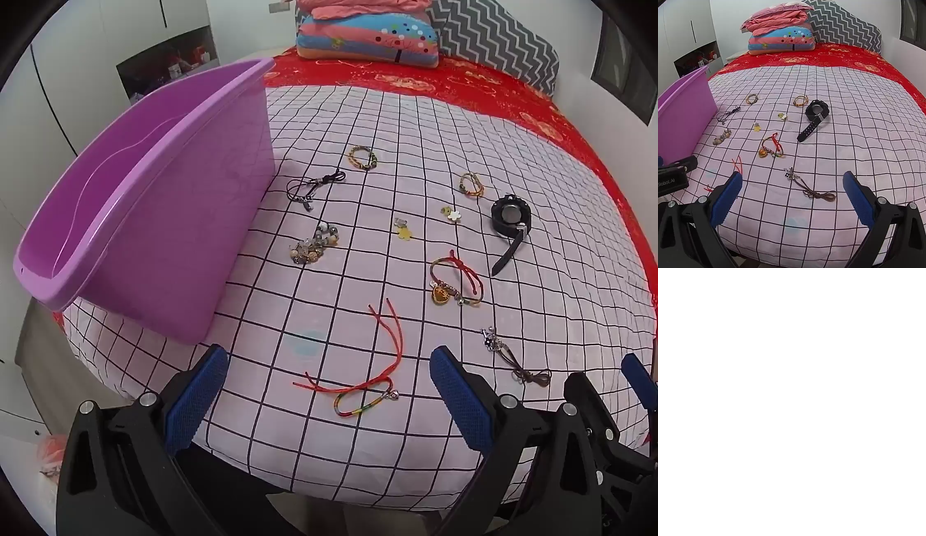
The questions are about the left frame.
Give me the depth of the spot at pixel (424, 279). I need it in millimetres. Approximately 277 millimeters.
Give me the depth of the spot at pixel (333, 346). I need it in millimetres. Approximately 246 millimeters.
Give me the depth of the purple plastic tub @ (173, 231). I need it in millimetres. Approximately 164 millimeters.
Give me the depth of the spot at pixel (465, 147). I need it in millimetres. Approximately 430 millimeters.
